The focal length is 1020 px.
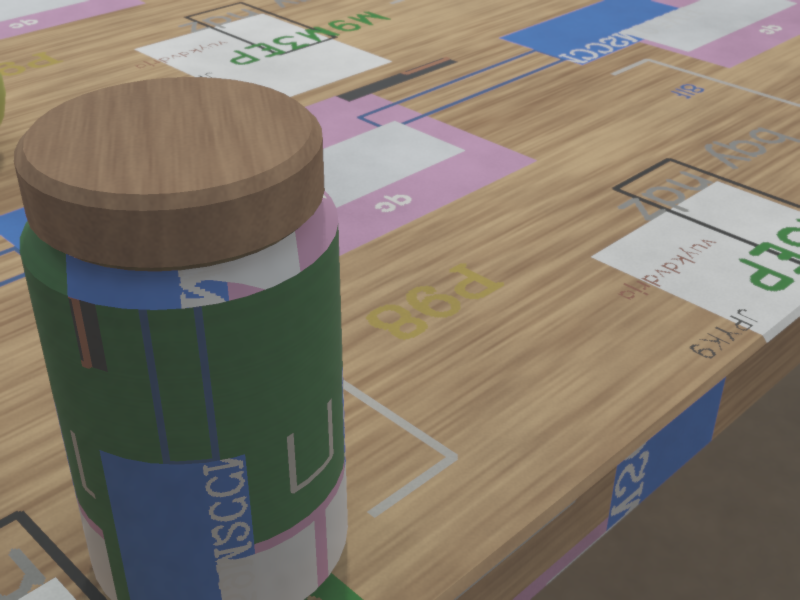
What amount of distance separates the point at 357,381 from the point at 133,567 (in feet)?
0.348

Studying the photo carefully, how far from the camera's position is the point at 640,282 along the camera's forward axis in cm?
35.5

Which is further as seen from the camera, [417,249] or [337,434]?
[417,249]

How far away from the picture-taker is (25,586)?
0.241 meters

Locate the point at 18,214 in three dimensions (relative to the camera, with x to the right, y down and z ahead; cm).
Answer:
(-14.6, -3.3, 39.2)

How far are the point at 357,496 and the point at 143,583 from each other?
66 mm

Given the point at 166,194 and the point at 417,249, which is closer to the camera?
the point at 166,194

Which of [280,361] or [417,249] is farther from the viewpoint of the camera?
[417,249]

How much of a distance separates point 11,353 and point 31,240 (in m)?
0.140

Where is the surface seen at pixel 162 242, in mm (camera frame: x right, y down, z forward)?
(-40, -10, 172)

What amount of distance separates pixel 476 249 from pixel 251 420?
19.1 centimetres

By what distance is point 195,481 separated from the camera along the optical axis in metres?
0.199

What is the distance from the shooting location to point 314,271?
0.627 feet

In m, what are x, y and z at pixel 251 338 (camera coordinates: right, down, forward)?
(-0.027, 0.007, 0.185)

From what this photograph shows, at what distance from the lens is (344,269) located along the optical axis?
1.182 ft

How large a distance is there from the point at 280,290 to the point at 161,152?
0.106 feet

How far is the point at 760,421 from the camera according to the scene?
1.306m

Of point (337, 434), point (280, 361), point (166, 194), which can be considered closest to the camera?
point (166, 194)

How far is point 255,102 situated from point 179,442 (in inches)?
2.66

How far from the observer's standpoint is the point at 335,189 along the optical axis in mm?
411

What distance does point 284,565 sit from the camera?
0.221 m

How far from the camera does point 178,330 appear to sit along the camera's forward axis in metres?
0.179

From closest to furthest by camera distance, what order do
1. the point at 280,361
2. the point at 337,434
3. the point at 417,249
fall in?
the point at 280,361 < the point at 337,434 < the point at 417,249
